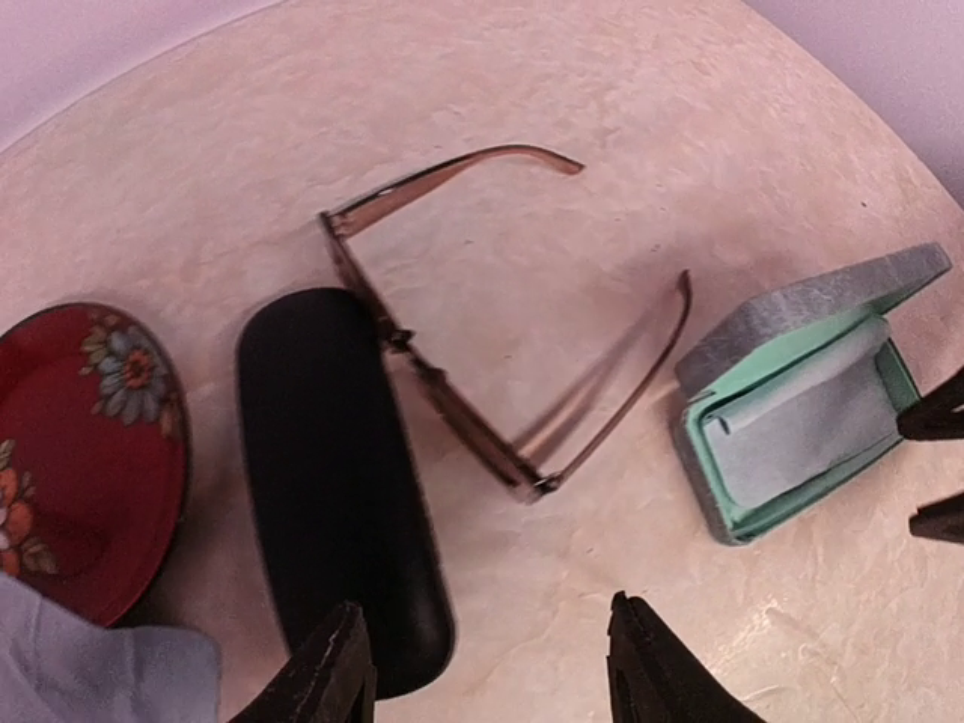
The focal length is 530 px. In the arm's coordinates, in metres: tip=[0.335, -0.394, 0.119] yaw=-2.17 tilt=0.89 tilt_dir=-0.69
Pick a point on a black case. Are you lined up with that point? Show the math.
Black case: at (339, 482)
Where the gripper would land if lowered straight down: (458, 609)
Offset right in the image ≈ -0.043 m
Offset up in the image ≈ 0.043 m
Image right, in the arm's axes = (cos(yaw), sin(yaw)) = (cos(-2.17), sin(-2.17)) = (-0.564, -0.826)
Image up, in the arm's axes = (-sin(yaw), cos(yaw)) = (0.826, -0.564)
Move = offset right × image right + offset up × image up = -0.043 × (-0.564, -0.826) + 0.043 × (0.826, -0.564) = (0.060, 0.011) m
Goal = tip + move = (0.335, -0.394) + (0.060, 0.011) = (0.395, -0.383) m
Length of the move = √(0.060² + 0.011²) = 0.061 m
Lined up (within 0.02 m)? 0.061 ≥ 0.02, so no
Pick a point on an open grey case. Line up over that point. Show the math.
Open grey case: at (814, 302)
Where the gripper would land if lowered straight down: (458, 609)
Offset right in the image ≈ 0.120 m
Offset up in the image ≈ 0.092 m
Image right, in the arm's axes = (cos(yaw), sin(yaw)) = (cos(-2.17), sin(-2.17)) = (-0.564, -0.826)
Image up, in the arm's axes = (-sin(yaw), cos(yaw)) = (0.826, -0.564)
Move = offset right × image right + offset up × image up = 0.120 × (-0.564, -0.826) + 0.092 × (0.826, -0.564) = (0.008, -0.151) m
Goal = tip + move = (0.335, -0.394) + (0.008, -0.151) = (0.343, -0.545) m
Length of the move = √(0.008² + (-0.151)²) = 0.151 m
Already lined up (within 0.02 m)? 0.151 ≥ 0.02, so no
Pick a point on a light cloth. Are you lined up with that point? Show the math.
Light cloth: at (799, 424)
Where the gripper would land if lowered straight down: (458, 609)
Offset right in the image ≈ 0.170 m
Offset up in the image ≈ 0.074 m
Image right, in the arm's axes = (cos(yaw), sin(yaw)) = (cos(-2.17), sin(-2.17)) = (-0.564, -0.826)
Image up, in the arm's axes = (-sin(yaw), cos(yaw)) = (0.826, -0.564)
Move = offset right × image right + offset up × image up = 0.170 × (-0.564, -0.826) + 0.074 × (0.826, -0.564) = (-0.035, -0.182) m
Goal = tip + move = (0.335, -0.394) + (-0.035, -0.182) = (0.300, -0.576) m
Length of the move = √((-0.035)² + (-0.182)²) = 0.185 m
Lined up (within 0.02 m)? 0.185 ≥ 0.02, so no
